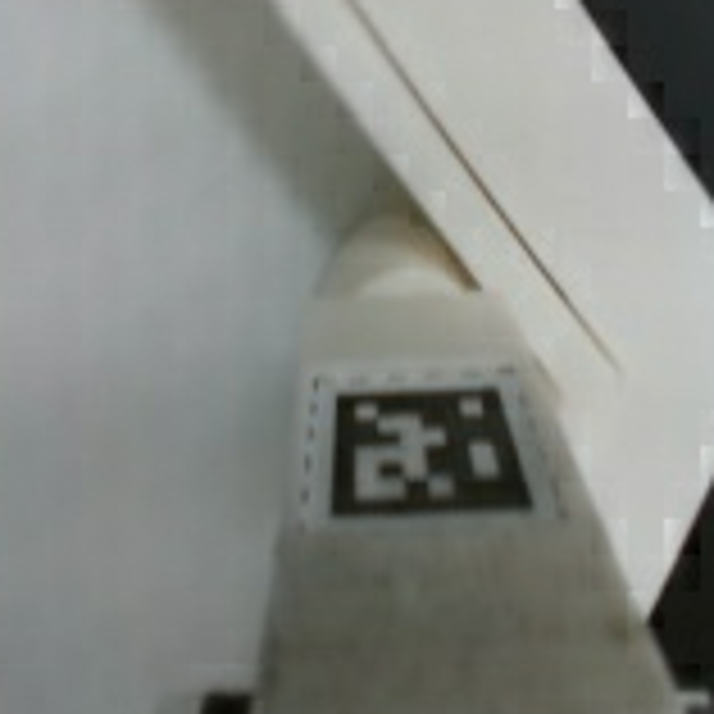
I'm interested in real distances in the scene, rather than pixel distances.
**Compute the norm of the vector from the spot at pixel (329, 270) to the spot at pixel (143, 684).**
About 6.4 cm.

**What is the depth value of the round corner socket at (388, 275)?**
Depth: 11.9 cm.

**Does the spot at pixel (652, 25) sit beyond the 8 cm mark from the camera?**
Yes.

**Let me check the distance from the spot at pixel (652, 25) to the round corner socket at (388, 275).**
6.2 cm or so.

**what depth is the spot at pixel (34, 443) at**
Depth: 14.2 cm.

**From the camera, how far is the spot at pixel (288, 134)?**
Approximately 13.5 cm.

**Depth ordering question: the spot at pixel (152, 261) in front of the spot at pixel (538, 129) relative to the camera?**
No.

